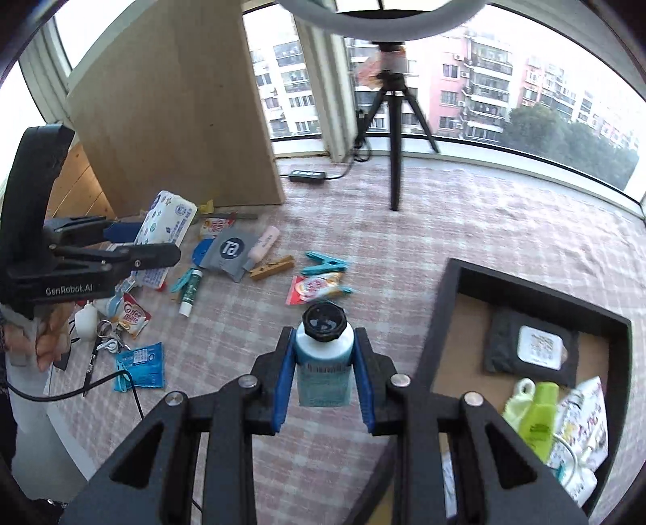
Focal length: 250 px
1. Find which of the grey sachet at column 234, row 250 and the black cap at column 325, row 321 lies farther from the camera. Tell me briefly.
Farther: the grey sachet
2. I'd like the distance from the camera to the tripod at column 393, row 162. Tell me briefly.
About 293 mm from the camera.
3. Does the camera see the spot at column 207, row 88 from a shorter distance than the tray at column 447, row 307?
No.
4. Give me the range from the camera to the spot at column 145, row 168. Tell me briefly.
Somewhere near 373 mm.
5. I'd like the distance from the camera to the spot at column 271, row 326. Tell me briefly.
About 280 mm.
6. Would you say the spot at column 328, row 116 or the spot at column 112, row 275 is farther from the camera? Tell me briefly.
The spot at column 328, row 116 is further.
